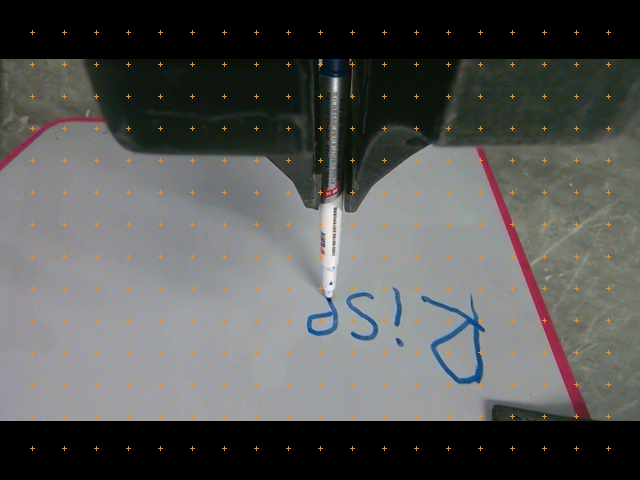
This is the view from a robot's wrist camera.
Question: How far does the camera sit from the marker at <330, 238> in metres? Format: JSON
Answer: {"result_m": 0.149}

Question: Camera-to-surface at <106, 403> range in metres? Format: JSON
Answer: {"result_m": 0.160}

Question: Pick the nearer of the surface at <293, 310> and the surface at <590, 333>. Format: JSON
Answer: {"result": "surface at <293, 310>"}

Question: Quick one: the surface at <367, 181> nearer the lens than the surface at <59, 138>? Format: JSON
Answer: {"result": true}

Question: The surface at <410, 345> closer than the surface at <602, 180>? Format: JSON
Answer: {"result": true}

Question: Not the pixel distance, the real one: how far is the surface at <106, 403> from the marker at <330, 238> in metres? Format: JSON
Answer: {"result_m": 0.137}

